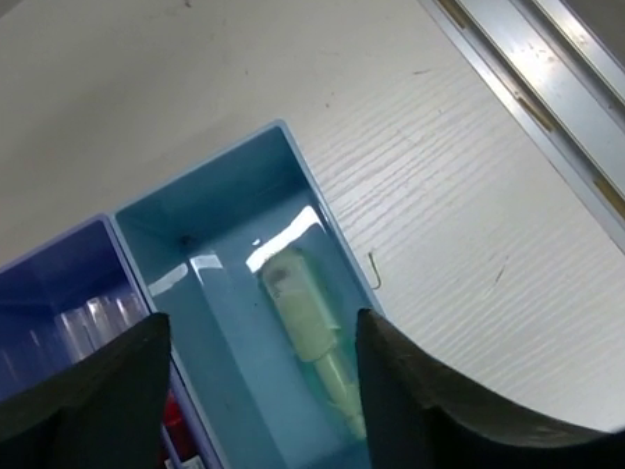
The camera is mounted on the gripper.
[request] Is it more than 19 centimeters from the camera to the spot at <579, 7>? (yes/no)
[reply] Yes.
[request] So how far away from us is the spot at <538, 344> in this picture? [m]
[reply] About 0.249 meters from the camera.
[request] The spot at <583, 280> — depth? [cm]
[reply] I'd say 25.2 centimeters.
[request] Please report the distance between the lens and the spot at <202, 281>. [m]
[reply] Somewhere near 0.262 meters.
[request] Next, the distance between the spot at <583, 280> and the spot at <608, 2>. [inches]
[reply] It's about 5.6 inches.
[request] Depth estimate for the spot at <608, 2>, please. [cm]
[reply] Approximately 28.3 centimeters.
